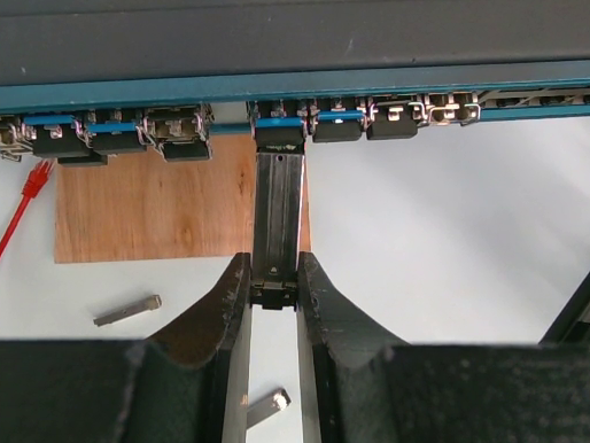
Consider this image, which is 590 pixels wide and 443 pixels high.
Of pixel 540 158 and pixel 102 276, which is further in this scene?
pixel 540 158

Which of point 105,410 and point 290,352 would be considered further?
point 290,352

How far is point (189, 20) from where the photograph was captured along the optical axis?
100 millimetres

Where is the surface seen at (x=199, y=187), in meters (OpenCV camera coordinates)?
(-0.085, -0.030, 0.393)

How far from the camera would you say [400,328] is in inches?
16.34

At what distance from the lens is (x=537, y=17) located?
0.105 meters

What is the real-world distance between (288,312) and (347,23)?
328 mm

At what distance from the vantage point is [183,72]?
0.100m

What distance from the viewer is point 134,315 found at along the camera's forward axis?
386 mm

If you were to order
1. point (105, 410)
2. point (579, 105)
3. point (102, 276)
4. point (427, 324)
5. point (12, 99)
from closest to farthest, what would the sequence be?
point (105, 410) < point (12, 99) < point (579, 105) < point (102, 276) < point (427, 324)

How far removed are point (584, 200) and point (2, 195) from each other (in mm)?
546

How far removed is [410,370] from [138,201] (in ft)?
1.252

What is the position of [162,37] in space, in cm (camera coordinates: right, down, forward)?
(-3.0, -4.2, 10.0)

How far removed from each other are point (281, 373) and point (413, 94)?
0.337 metres

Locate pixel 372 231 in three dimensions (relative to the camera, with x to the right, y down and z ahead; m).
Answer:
(0.072, 0.009, 0.419)

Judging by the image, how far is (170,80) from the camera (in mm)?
100

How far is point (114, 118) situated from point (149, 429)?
0.281 ft

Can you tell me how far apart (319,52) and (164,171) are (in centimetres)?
31.3

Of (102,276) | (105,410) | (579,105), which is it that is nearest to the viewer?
(105,410)

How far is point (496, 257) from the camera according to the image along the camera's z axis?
1.410 feet

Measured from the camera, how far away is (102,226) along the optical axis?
382 mm

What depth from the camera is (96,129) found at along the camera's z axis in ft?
0.345
